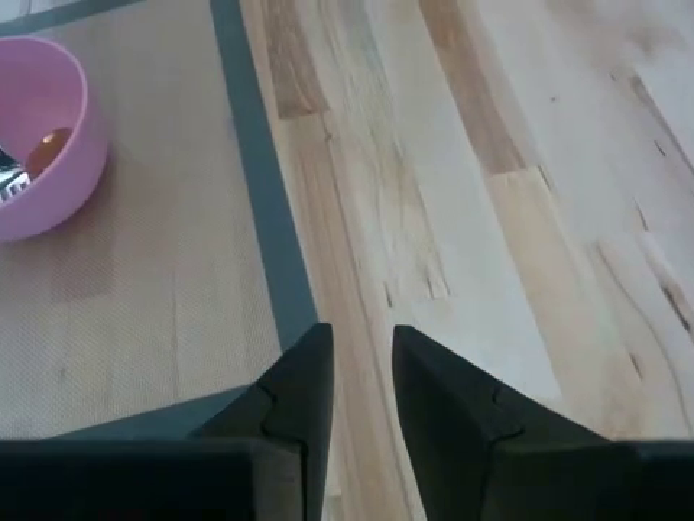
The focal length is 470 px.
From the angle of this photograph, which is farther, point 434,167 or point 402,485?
point 434,167

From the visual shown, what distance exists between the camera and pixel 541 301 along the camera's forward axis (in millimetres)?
281

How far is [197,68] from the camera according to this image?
378 mm

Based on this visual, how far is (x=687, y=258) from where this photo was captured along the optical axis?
0.936 ft

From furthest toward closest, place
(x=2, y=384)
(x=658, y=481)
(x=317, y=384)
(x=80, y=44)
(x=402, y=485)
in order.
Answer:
1. (x=80, y=44)
2. (x=2, y=384)
3. (x=402, y=485)
4. (x=317, y=384)
5. (x=658, y=481)

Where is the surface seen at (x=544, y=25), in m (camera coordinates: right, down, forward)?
(0.151, -0.181, 0.368)

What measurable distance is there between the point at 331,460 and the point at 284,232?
5.69 inches

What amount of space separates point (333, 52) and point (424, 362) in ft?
1.127

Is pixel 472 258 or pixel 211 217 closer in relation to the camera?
pixel 472 258

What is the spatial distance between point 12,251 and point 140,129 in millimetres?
130

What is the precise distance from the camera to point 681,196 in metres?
0.302

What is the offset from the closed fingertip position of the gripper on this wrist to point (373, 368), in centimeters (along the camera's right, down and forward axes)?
(1.1, 4.3, 16.2)

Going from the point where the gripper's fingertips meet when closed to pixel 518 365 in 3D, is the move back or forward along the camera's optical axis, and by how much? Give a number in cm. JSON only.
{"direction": "forward", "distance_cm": 15.8}

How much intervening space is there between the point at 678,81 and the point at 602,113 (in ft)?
0.196

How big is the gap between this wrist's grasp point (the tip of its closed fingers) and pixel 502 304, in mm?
193

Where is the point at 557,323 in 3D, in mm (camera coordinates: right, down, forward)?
(120, 36, 275)

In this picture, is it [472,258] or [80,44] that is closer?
[472,258]

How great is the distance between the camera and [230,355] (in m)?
0.280

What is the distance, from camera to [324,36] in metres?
0.381

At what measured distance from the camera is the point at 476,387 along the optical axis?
0.074 m

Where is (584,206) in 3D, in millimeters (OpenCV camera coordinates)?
(150, -34, 304)

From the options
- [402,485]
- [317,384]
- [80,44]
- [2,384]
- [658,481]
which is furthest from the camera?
[80,44]

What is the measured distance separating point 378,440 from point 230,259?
0.145 metres

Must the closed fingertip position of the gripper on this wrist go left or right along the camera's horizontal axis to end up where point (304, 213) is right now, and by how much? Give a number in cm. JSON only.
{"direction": "left", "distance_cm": 3.3}

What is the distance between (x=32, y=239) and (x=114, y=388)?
13.5 centimetres

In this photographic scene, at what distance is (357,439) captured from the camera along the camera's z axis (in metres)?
0.257

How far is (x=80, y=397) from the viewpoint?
275mm
